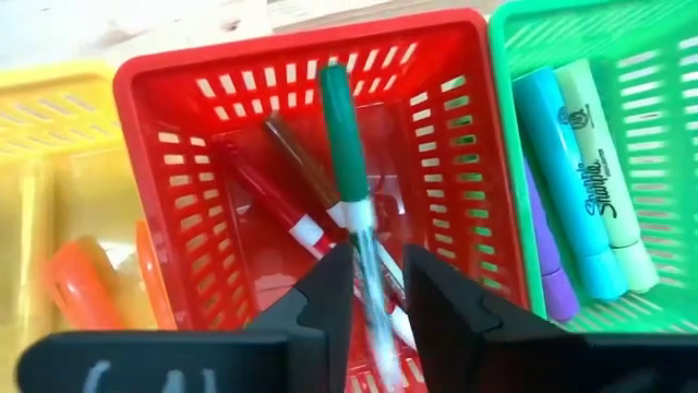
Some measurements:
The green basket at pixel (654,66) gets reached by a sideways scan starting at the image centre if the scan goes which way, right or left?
Right
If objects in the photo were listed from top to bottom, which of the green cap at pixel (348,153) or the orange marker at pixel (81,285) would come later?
The orange marker
